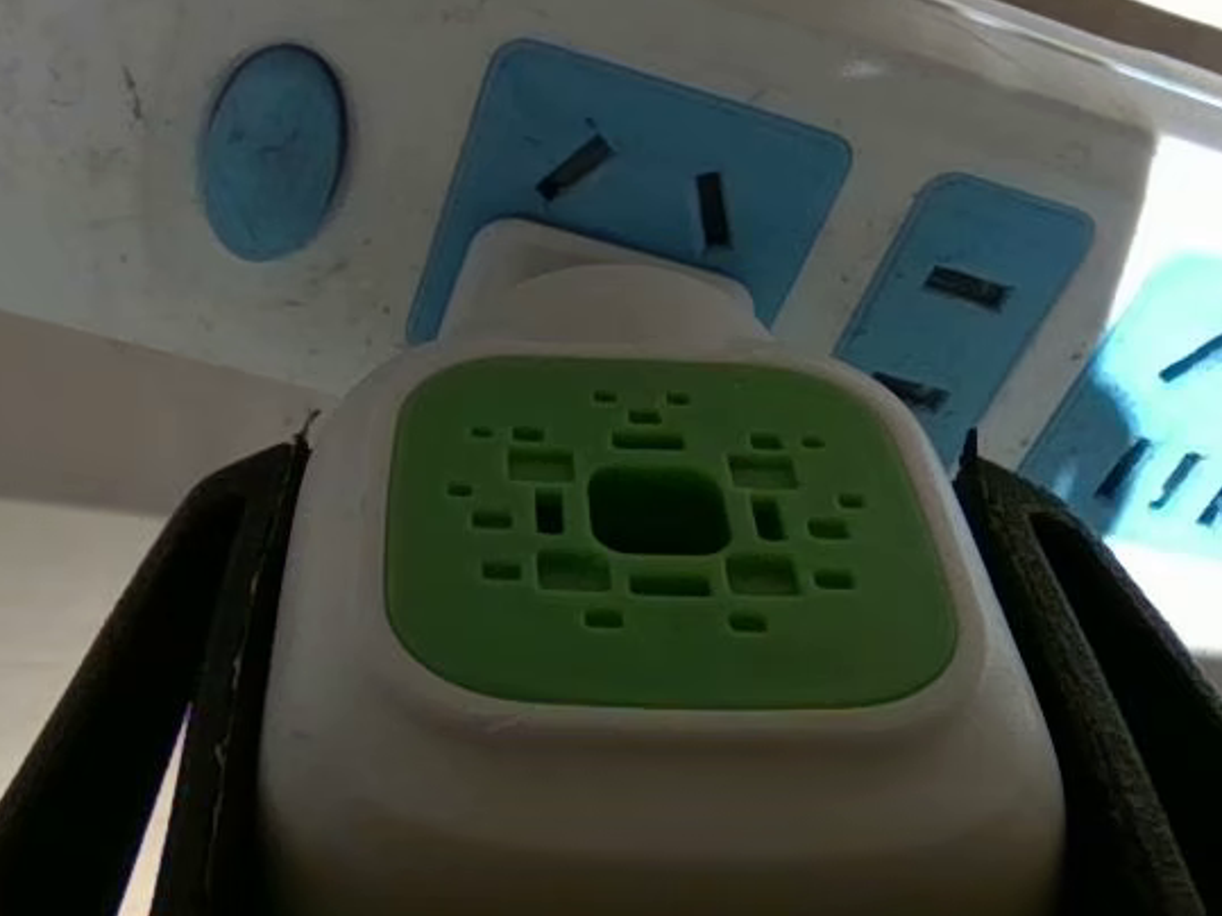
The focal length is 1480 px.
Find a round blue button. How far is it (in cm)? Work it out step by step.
Position in the image: (273, 146)
Endpoints: (272, 48), (272, 257)
Span in the image = 257 - 48 = 209 px
Actual span ≈ 2.0 cm
Distance = focal length × actual span / span in the image = 1480 × 2.0 / 209 = 14.2 cm
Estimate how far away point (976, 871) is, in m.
0.08
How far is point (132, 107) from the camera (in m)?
0.14
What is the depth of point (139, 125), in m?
0.14
